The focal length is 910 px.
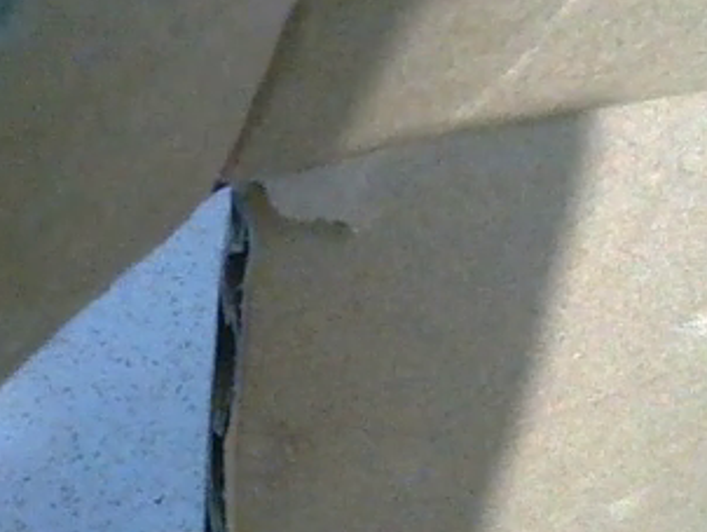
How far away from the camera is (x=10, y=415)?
406 millimetres

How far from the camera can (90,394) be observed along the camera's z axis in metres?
0.414

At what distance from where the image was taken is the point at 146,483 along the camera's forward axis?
0.373m

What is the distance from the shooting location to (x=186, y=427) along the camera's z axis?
1.298ft
